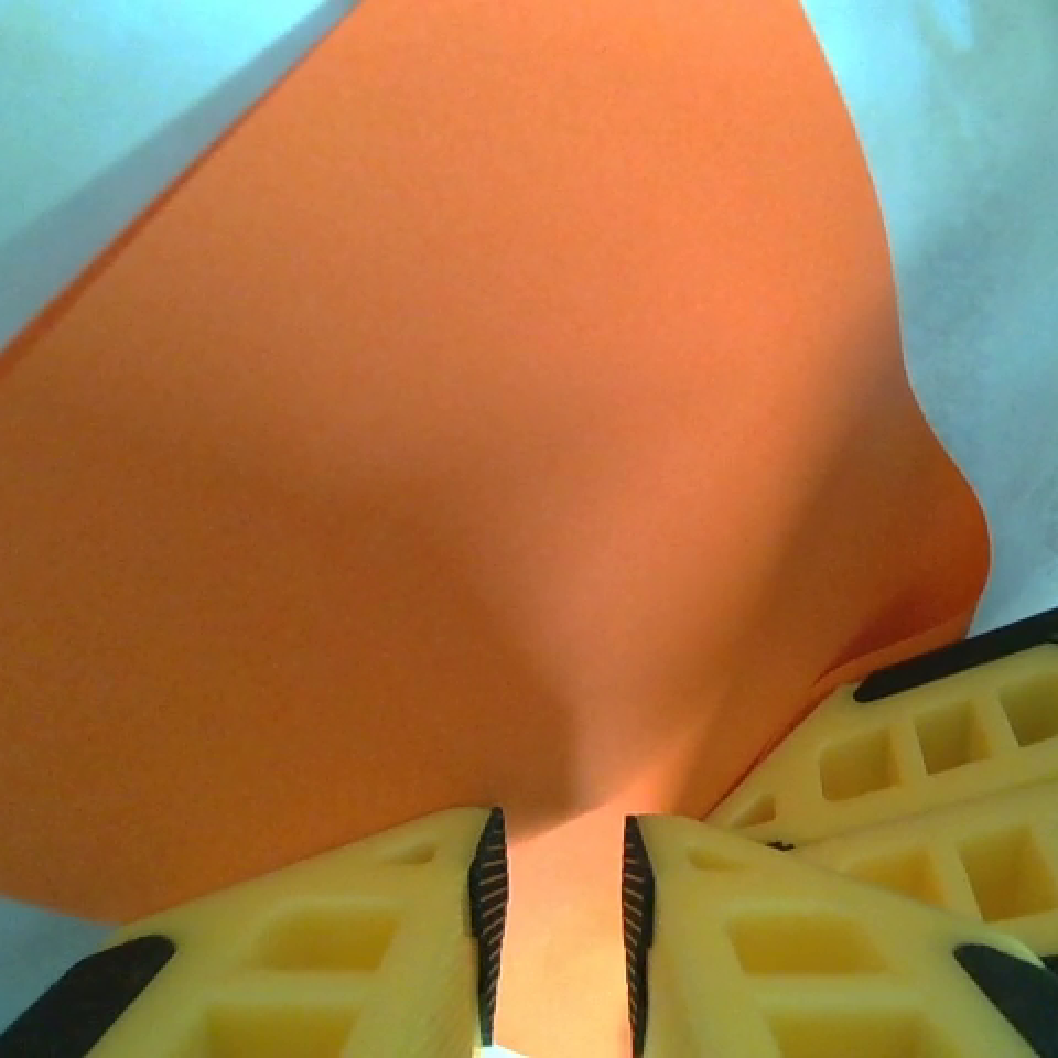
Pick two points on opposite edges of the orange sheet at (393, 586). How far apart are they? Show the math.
Actual size ~ 10.6 cm
Opposite edges: (121, 916), (825, 65)
Size in pixels = sqrt((825 - 121)**2 + (916 - 65)**2) = 1104 px
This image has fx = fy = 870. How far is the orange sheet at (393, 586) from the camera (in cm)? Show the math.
Distance = focal length * actual size / size in pixels = 870 * 10.6 / 1104 = 8.4 cm
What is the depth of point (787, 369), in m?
0.10
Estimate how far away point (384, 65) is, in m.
0.07
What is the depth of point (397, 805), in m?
0.09
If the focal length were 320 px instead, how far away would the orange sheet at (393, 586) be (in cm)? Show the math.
Distance = focal length * actual size / size in pixels = 320 * 10.6 / 1104 = 3.1 cm
